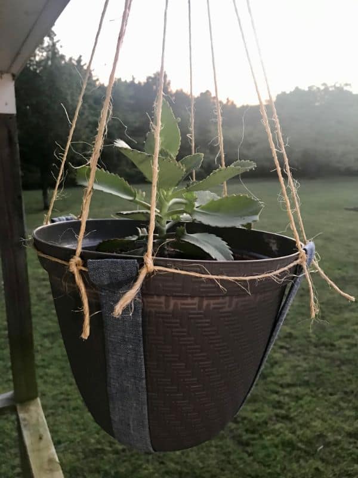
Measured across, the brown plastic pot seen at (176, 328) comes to 0.255 m.
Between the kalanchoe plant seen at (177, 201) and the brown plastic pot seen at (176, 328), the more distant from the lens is the kalanchoe plant.
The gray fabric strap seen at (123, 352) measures 0.039 m across.
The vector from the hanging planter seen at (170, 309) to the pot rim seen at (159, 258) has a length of 0.061 m.
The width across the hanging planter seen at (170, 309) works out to 0.265 m.
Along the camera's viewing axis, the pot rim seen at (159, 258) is 0.651 m out.
